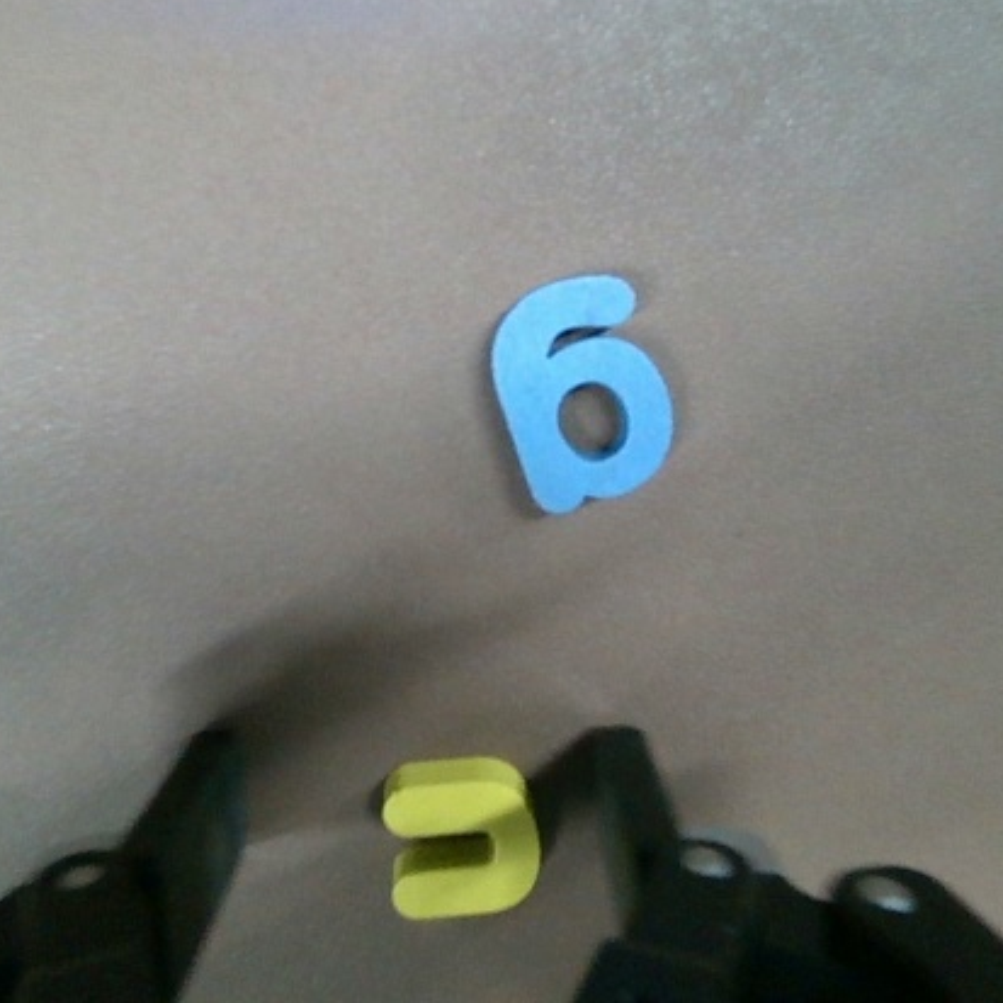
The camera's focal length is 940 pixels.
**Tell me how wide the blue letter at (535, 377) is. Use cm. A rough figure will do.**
2 cm

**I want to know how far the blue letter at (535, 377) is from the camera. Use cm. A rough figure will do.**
14 cm

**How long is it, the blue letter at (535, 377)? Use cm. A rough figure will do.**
3 cm

